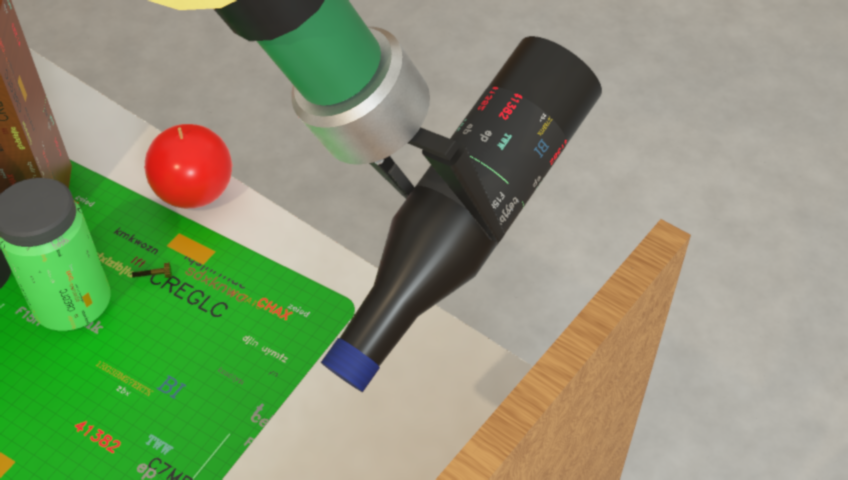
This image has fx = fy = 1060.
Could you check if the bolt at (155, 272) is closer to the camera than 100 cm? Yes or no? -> yes
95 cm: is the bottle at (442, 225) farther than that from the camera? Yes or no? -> no
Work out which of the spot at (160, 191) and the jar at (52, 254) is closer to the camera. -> the jar at (52, 254)
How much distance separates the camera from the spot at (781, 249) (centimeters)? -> 166.2 cm
